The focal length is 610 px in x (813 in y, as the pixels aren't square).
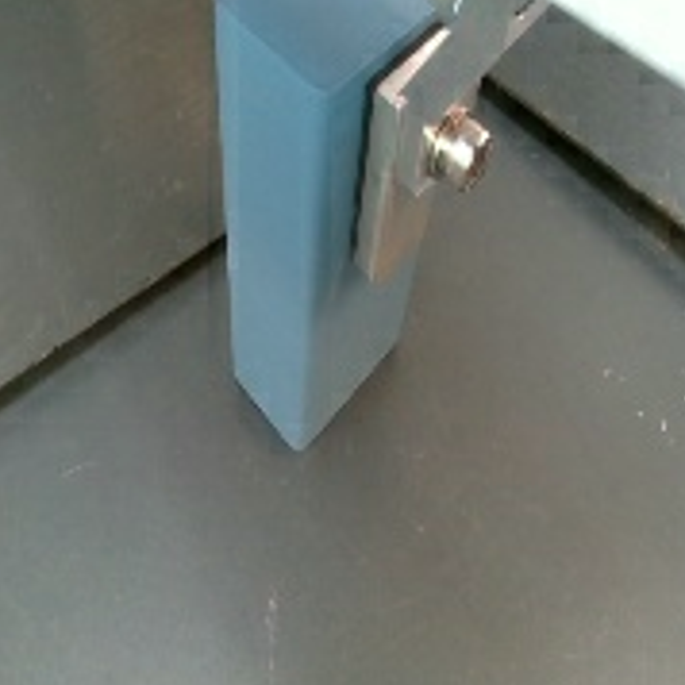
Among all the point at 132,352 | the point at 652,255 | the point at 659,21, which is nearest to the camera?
the point at 659,21

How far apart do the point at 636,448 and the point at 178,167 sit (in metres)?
0.161

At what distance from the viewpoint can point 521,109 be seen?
264 mm

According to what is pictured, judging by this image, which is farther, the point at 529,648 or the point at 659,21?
the point at 529,648

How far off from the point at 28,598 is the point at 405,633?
0.332ft

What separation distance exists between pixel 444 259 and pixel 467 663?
0.106 meters

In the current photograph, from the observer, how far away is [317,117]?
0.116 meters

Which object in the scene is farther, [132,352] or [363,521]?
[132,352]

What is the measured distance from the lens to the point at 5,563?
0.161 meters

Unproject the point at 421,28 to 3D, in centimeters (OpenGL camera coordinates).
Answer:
(1.6, 4.9, -12.5)

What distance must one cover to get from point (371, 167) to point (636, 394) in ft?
0.393

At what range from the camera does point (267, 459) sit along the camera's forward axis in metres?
0.181

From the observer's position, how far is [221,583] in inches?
6.44

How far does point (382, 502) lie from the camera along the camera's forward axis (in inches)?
7.00

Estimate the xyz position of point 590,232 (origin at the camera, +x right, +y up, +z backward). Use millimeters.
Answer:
(93, 31, -233)

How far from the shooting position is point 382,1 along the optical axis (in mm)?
126

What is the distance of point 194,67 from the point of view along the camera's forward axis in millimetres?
202

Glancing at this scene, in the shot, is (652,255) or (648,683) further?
(652,255)

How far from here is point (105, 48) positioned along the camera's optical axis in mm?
186

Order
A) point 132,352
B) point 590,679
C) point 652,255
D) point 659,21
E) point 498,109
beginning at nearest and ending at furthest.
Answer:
point 659,21
point 590,679
point 132,352
point 652,255
point 498,109

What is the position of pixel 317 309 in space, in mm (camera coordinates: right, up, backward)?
(-7, 6, -154)

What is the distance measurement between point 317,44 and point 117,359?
114mm

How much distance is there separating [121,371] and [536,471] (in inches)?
5.18
